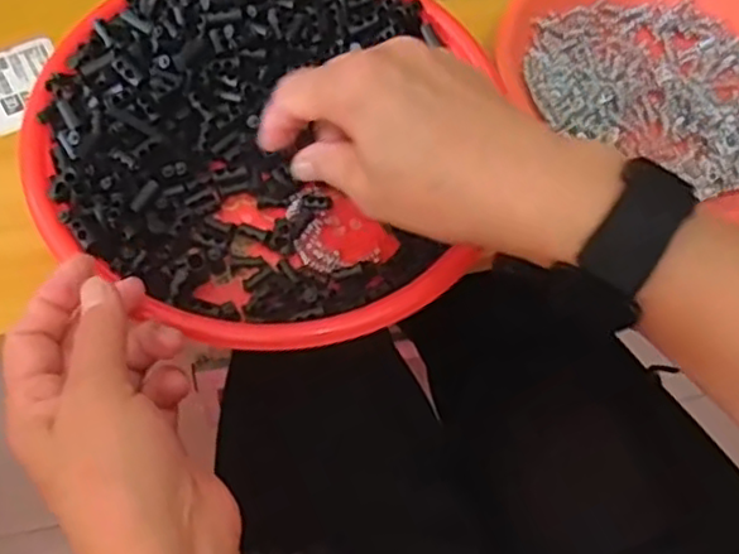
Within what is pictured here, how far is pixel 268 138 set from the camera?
364mm

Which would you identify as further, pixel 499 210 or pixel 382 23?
pixel 382 23

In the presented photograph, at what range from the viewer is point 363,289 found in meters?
0.37

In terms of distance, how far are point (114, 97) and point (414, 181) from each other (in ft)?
0.60

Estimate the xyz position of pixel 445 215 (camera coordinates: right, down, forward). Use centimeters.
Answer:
(2.8, -2.3, 29.5)

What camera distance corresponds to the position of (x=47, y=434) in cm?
26.8

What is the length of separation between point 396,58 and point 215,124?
13.6 cm

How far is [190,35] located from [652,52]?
0.883 feet

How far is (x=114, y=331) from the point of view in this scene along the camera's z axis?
29.3 centimetres

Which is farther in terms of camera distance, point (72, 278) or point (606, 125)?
point (606, 125)

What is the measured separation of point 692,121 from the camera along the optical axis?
45.0 centimetres

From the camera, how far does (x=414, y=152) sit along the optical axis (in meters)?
0.30

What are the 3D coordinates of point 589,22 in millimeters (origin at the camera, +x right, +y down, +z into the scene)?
(131, -153, 481)

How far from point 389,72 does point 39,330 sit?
17.5 centimetres

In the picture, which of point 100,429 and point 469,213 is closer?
point 100,429

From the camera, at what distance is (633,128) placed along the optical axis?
445 mm

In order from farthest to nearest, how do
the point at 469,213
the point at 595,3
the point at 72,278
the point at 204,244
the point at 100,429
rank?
the point at 595,3 → the point at 204,244 → the point at 72,278 → the point at 469,213 → the point at 100,429

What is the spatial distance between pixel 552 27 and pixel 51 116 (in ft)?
0.94

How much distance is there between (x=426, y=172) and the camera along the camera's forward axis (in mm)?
296

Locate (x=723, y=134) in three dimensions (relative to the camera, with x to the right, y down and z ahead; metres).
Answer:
(0.192, -0.078, 0.442)

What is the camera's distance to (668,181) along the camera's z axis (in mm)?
287

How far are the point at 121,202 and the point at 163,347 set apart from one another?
0.287ft

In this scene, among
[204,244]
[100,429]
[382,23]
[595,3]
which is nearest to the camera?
[100,429]
